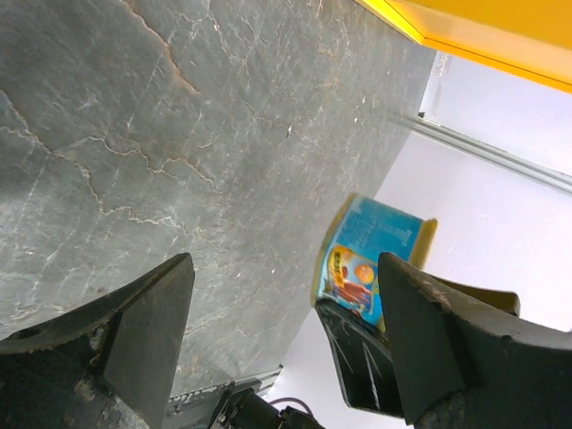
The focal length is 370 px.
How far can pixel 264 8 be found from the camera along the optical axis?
0.189 m

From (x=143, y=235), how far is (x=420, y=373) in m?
0.146

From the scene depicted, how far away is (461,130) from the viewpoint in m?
0.959

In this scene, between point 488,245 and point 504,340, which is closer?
point 504,340

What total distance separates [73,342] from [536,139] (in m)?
1.020

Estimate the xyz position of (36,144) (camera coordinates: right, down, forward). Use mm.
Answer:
(-81, -23, 119)

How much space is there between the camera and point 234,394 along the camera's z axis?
51.9 cm

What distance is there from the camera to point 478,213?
0.918m

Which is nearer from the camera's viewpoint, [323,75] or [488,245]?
[323,75]

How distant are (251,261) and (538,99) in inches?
29.04

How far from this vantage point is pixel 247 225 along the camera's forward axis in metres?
0.303

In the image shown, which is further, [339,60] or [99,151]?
[339,60]

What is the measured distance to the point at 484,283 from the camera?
2.833 ft

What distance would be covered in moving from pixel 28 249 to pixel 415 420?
142mm

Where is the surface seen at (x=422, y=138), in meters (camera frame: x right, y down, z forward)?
(0.374, -0.207, 1.004)

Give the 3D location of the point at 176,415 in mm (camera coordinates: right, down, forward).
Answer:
(-109, 200, 367)

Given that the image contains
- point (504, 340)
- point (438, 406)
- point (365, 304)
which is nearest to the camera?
point (504, 340)

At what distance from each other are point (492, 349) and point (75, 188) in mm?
143

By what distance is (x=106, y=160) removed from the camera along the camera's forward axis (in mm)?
147

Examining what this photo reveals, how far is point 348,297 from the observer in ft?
0.661

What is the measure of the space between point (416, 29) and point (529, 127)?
56.6 centimetres

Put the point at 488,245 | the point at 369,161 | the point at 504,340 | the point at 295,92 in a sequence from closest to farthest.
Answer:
1. the point at 504,340
2. the point at 295,92
3. the point at 369,161
4. the point at 488,245

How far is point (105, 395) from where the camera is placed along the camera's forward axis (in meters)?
0.079
